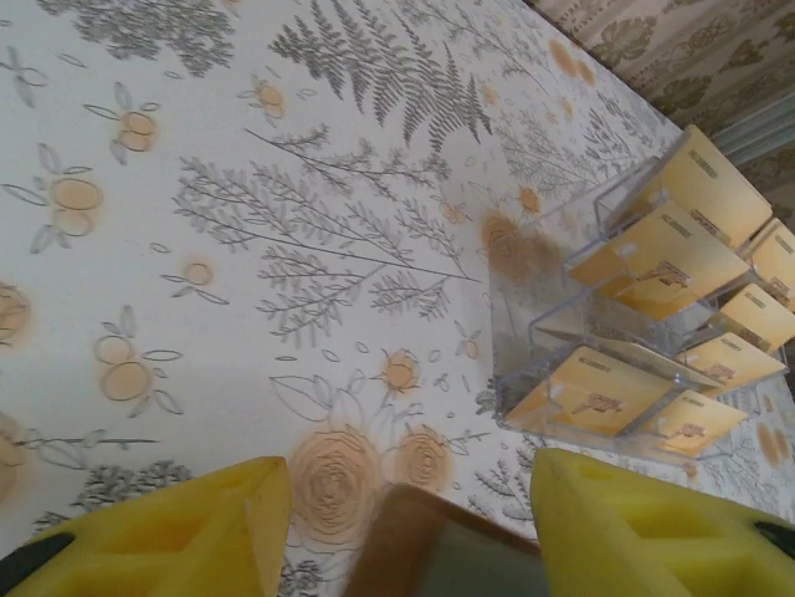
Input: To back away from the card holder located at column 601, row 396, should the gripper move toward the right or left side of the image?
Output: left
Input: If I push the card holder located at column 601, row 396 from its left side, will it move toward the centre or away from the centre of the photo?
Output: away from the centre
